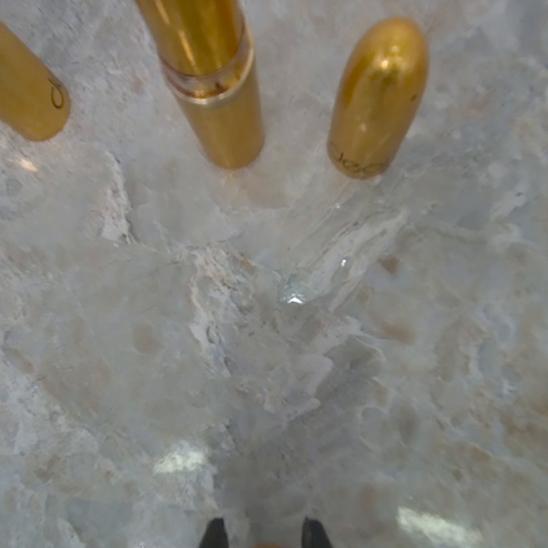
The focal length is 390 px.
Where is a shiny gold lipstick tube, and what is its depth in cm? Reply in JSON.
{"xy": [188, 3], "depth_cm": 6.0}
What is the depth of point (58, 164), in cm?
11.8
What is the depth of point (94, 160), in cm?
11.7
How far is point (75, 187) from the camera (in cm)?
11.7
